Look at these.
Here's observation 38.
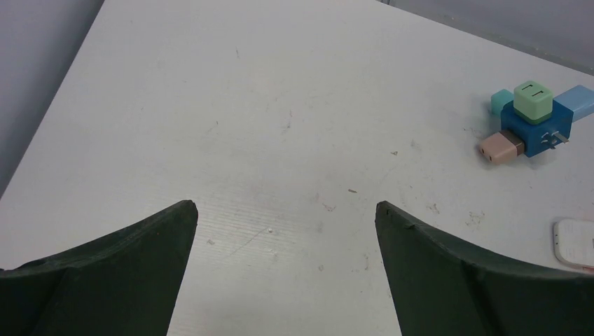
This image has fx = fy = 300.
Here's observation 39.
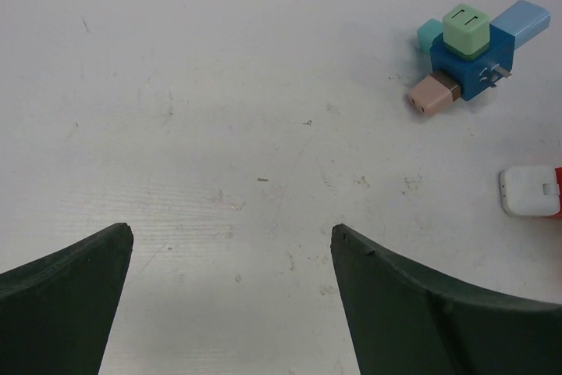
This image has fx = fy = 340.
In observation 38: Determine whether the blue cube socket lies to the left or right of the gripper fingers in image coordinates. right
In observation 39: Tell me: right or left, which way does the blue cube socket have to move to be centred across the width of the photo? left
